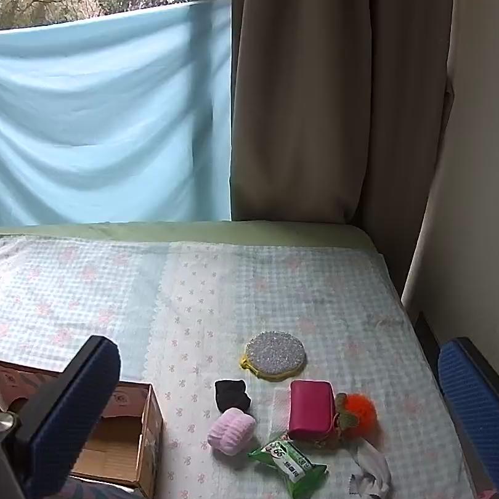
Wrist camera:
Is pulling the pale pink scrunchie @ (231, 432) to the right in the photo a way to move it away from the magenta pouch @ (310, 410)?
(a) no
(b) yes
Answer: a
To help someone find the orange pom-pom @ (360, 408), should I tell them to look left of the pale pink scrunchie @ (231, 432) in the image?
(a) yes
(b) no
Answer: b
